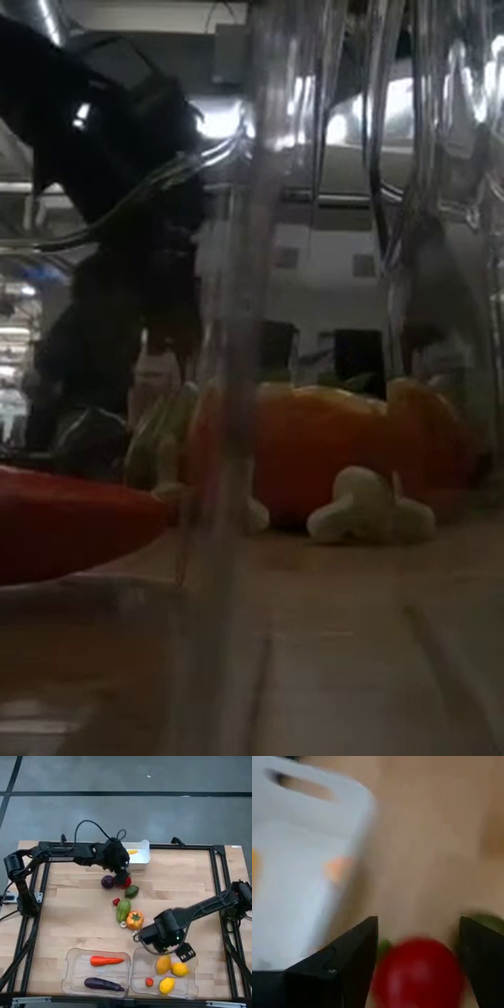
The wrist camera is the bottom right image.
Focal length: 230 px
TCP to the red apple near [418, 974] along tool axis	23 millimeters
